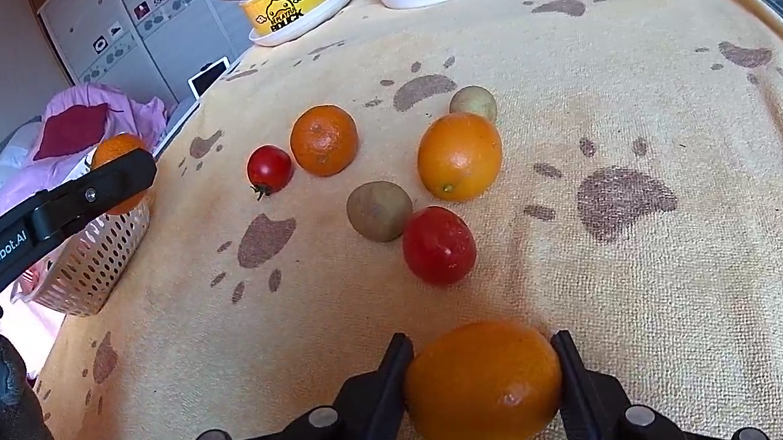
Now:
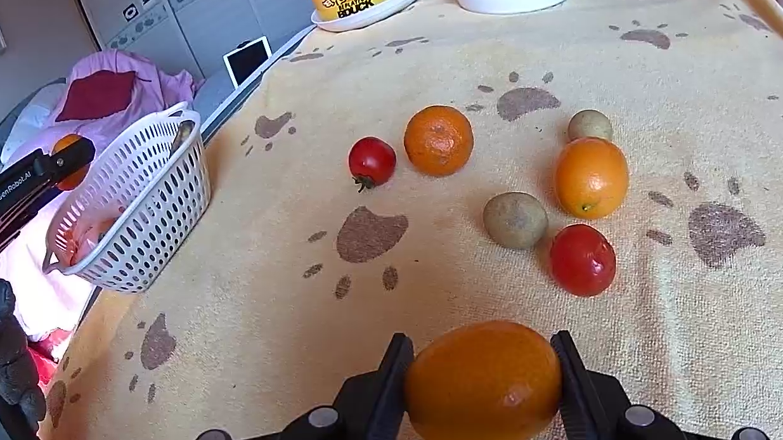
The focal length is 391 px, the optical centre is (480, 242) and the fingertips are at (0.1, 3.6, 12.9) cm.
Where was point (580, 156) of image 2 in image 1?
[441, 135]
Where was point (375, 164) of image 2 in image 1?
[269, 171]
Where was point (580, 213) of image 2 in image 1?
[442, 195]
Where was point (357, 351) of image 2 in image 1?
[245, 352]
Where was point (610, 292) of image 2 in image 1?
[476, 278]
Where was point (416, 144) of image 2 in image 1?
[298, 146]
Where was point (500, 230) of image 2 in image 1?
[359, 222]
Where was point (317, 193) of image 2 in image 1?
[230, 205]
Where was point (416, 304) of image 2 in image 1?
[294, 303]
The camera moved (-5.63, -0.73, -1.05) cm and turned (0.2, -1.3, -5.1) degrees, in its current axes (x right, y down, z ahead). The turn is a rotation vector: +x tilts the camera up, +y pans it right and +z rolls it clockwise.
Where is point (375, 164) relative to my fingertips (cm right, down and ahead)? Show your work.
In image 1: (269, 171)
Lens distortion: too large to triangulate
Estimated depth: about 22.0 cm
Right of the camera: about -6.2 cm
Down from the camera: about -4.5 cm
Offset = (right, down, depth) - fingertips = (-6.2, -4.5, 22.0) - (0.1, 3.6, 12.9) = (-6.3, -8.1, 9.1) cm
Is that point where the fingertips would close? no
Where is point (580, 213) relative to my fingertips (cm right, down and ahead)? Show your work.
In image 1: (442, 195)
Lens distortion: small
With the camera's turn undone = (442, 195) rotated by (-0.2, 1.3, 5.1) degrees = (455, 194)
Parallax in x = 455 - 580 = -125 px
Pixels from centre = 455 - 480 = -25 px
Depth = (focal length * move right - pixels from centre * move ahead) / parallax = (391 * (-5.63) - (-25) * (-1.05)) / (-125) = (-2201.33 - 26.25) / (-125) = -2227.58 / (-125) = 17.8 cm
Right of the camera = (x - centre x) * depth / focal length = (580 - 480) * 17.8 / 391 = 4.6 cm
Down from the camera = (y - centre y) * depth / focal length = (213 - 242) * 17.8 / 391 = -1.3 cm
Offset = (right, down, depth) - fingertips = (4.6, -1.3, 17.8) - (0.1, 3.6, 12.9) = (4.5, -4.9, 4.9) cm
Is that point where the fingertips would close? no
